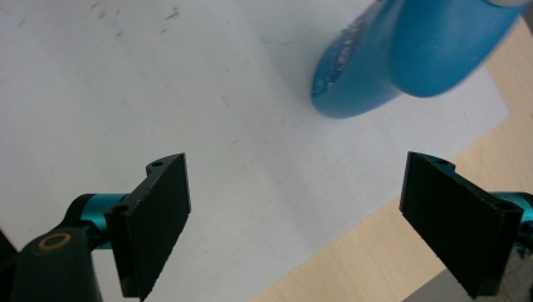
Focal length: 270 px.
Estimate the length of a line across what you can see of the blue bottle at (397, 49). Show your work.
True span ≈ 15.0 cm
Edge pixels: (316, 70), (515, 20)
Span in pixels = √((515 - 316)² + (70 - 20)²) = 205 px
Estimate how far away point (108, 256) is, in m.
0.26
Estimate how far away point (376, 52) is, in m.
0.15
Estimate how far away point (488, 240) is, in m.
0.07
